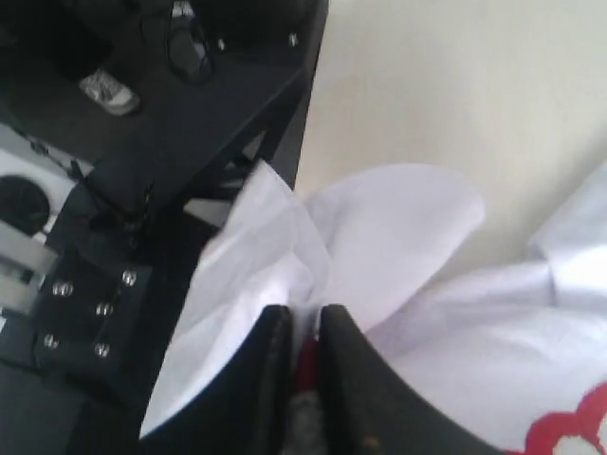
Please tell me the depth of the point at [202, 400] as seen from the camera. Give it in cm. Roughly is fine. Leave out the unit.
7
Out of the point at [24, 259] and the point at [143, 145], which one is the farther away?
point at [143, 145]
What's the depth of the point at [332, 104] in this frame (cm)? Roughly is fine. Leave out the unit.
40
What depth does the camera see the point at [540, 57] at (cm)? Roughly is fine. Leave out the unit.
38
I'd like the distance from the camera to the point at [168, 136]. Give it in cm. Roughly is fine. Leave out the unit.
42
